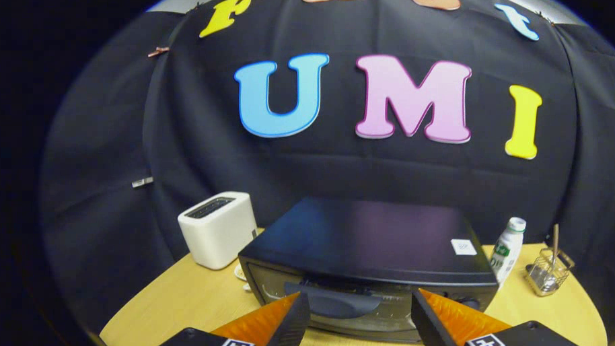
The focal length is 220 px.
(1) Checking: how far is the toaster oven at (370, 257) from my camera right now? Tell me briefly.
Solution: Around 235 mm.
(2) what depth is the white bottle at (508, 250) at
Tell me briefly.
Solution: Maybe 264 mm.
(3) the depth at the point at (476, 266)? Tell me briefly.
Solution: Estimated at 179 mm.
